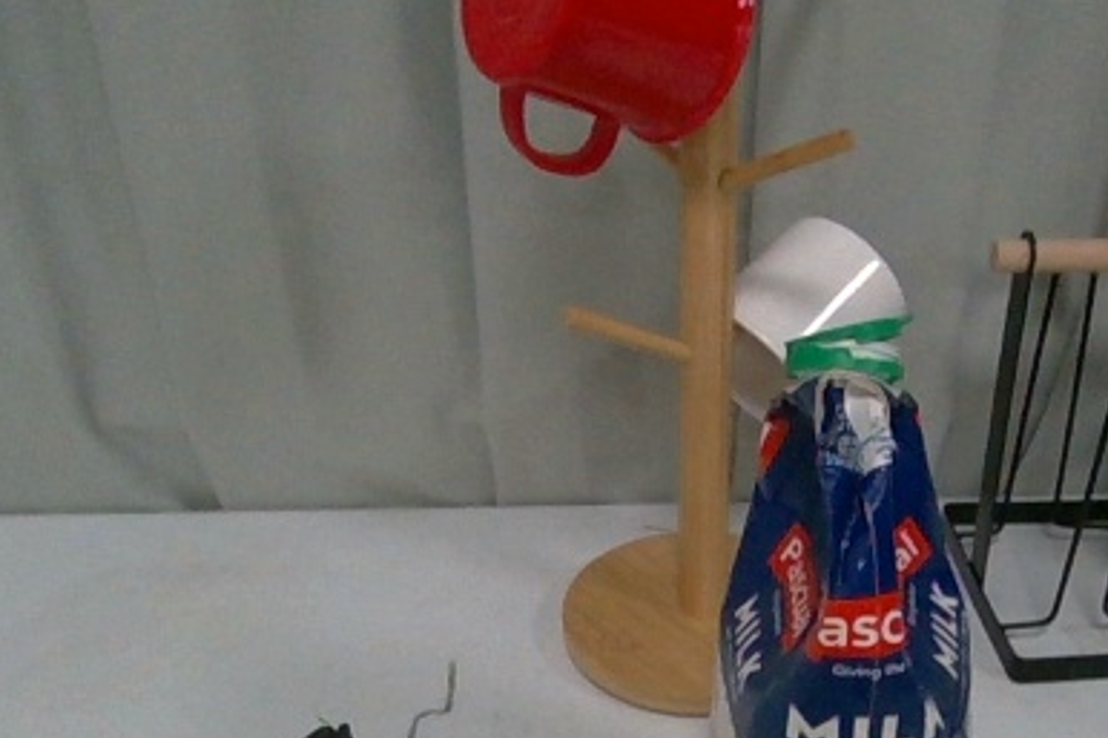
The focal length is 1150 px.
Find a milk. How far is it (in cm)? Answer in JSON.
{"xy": [842, 736], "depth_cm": 27.8}
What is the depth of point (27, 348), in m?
0.54
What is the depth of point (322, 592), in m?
0.56
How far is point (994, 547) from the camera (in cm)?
58.5
